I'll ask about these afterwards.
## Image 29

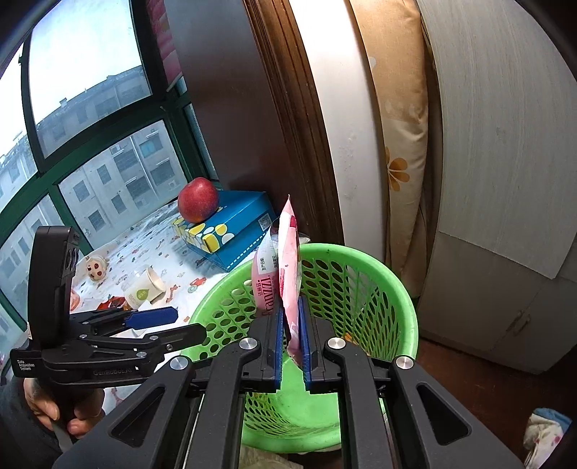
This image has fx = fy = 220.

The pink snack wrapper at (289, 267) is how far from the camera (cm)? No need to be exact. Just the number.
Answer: 12
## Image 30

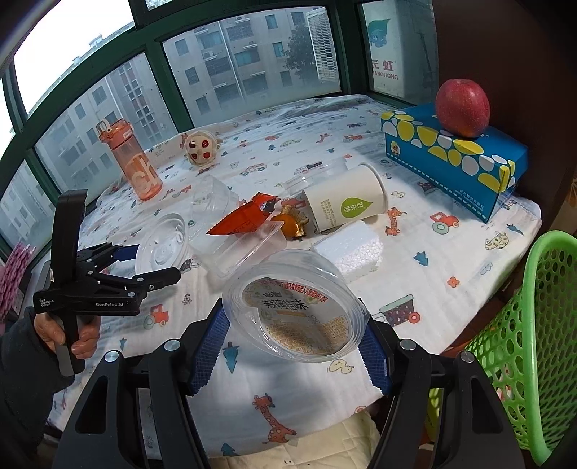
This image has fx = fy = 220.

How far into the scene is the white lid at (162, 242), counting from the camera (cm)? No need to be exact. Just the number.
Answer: 25
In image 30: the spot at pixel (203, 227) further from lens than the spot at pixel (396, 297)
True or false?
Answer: True.
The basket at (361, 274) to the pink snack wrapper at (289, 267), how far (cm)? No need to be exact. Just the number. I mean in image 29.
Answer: 19
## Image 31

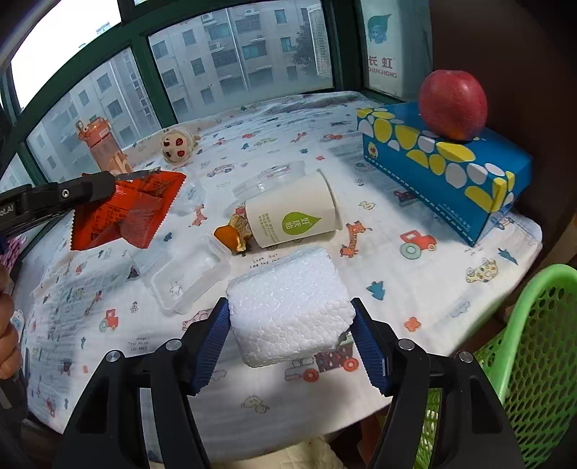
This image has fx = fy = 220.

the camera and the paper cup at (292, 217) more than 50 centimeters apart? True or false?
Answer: False.
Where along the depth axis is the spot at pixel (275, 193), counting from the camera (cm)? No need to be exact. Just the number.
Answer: 21
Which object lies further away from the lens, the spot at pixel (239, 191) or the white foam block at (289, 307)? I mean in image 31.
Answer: spot at pixel (239, 191)
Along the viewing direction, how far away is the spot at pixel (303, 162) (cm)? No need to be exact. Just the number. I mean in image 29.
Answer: 35
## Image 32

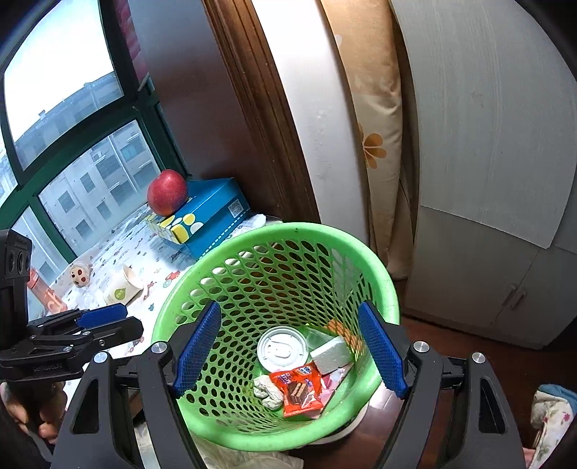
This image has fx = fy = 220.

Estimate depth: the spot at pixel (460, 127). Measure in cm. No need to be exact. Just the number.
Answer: 26
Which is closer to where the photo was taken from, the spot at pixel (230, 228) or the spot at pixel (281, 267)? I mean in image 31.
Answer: spot at pixel (281, 267)
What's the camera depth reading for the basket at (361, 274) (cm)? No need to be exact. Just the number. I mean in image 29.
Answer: 28
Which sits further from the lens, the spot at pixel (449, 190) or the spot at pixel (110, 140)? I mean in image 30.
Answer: spot at pixel (110, 140)
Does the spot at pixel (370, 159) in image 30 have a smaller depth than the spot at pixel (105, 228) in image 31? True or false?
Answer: False.
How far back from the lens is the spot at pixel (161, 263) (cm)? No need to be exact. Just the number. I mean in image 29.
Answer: 53
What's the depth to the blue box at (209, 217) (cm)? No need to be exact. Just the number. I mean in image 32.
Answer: 37
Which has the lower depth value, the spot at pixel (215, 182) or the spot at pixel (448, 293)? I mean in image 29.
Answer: spot at pixel (448, 293)
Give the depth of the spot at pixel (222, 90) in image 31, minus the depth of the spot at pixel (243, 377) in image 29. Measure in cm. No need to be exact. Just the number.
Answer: 49
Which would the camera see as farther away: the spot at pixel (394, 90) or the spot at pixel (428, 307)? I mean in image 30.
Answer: spot at pixel (394, 90)
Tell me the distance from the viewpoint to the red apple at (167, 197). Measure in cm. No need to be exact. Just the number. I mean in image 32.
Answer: 36
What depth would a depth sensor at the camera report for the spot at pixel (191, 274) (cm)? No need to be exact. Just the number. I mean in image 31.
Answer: 23
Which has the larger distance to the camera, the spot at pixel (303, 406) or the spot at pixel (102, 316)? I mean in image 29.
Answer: spot at pixel (303, 406)
